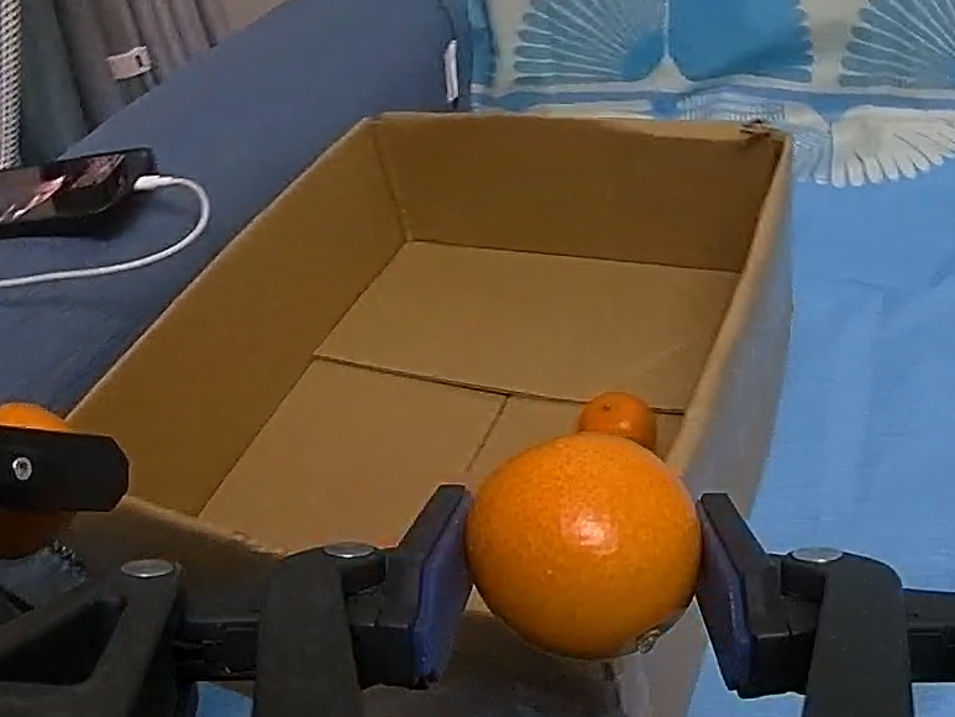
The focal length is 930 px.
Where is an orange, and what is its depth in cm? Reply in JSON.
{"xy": [583, 547], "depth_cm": 11.9}
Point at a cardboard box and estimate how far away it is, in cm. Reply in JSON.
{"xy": [425, 307], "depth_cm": 60.0}
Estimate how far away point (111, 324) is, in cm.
46.0
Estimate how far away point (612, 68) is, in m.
0.837
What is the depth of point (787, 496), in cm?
47.0
